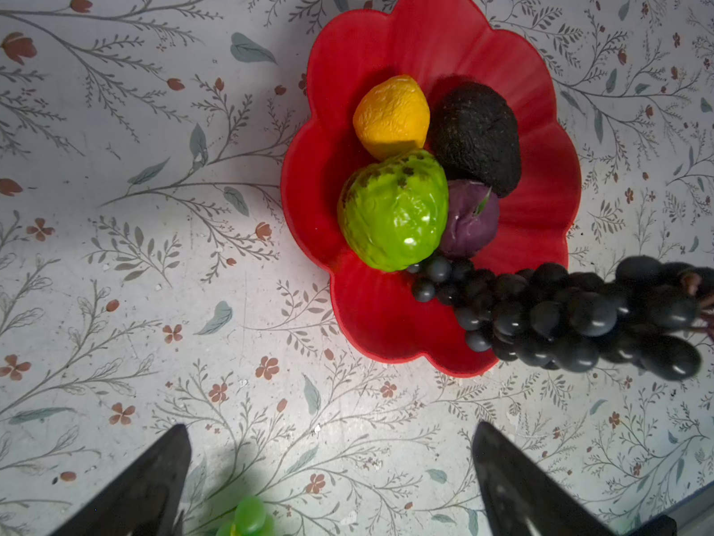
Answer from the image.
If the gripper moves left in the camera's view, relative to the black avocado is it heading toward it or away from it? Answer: Away from it
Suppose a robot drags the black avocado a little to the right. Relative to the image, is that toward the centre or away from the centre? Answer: Away from the centre
